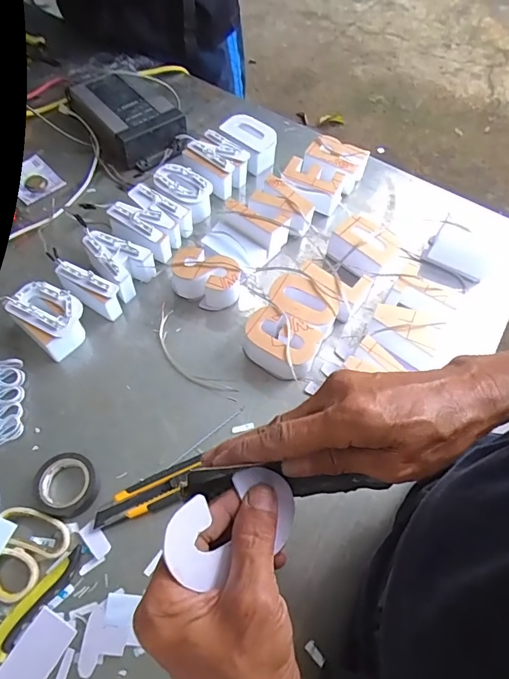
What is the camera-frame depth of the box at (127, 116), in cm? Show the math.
Edges: (99, 78), (154, 165)
Real span across the line of sight ~ 16.2 cm
Span in the image = sqrt((154 - 99)**2 + (165 - 78)**2) = 103 px
Focal length ~ 450 px
Distance from the camera = focal length * real span / span in the image = 450 * 16.2 / 103 = 70.8 cm
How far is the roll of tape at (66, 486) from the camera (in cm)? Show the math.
Edges: (66, 452), (66, 519)
Real span across the line of sight ~ 6.7 cm
Span in the image = 519 - 452 = 67 px
Distance from the camera = focal length * real span / span in the image = 450 * 6.7 / 67 = 45.0 cm
